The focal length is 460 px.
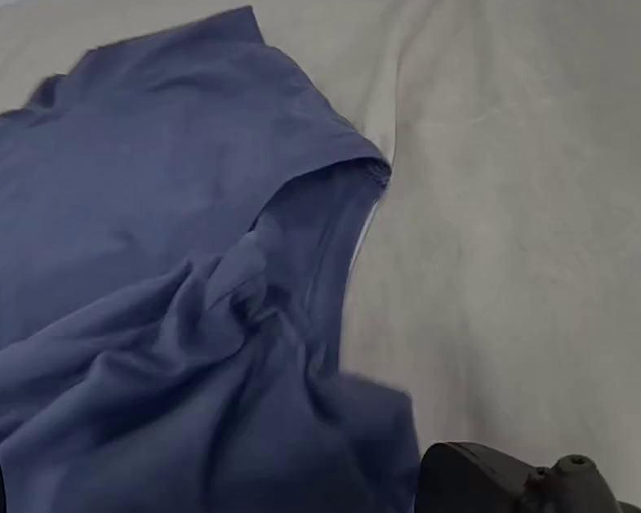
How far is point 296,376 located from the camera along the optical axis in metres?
0.160

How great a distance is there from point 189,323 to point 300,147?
0.336ft

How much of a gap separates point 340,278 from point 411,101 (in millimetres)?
128

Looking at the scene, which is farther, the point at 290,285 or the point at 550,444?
the point at 290,285

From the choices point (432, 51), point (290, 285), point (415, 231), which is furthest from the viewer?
point (432, 51)

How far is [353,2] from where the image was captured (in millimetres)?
371

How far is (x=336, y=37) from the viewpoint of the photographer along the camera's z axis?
327 millimetres

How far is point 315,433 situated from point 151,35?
31.7 cm

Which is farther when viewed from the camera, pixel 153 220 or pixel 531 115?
pixel 531 115

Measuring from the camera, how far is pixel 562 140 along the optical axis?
0.745 feet

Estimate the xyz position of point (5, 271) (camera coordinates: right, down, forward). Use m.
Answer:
(-0.164, 0.010, 0.205)

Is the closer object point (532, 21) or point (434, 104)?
point (434, 104)

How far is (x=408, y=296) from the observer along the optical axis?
0.184 m

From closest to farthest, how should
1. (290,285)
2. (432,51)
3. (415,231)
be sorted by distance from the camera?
(290,285) < (415,231) < (432,51)

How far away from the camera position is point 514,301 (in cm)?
17.7

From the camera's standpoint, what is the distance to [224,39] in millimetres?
312

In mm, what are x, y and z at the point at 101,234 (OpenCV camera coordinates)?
(-109, -10, 215)

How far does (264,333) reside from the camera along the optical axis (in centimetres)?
16.9

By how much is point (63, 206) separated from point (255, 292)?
0.459 feet

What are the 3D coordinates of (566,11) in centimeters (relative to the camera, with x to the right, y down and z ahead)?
(21.0, -18.8, 31.5)

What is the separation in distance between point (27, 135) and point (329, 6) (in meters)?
0.274

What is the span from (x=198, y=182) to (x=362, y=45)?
169 mm

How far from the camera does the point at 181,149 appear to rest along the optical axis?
24.7 centimetres
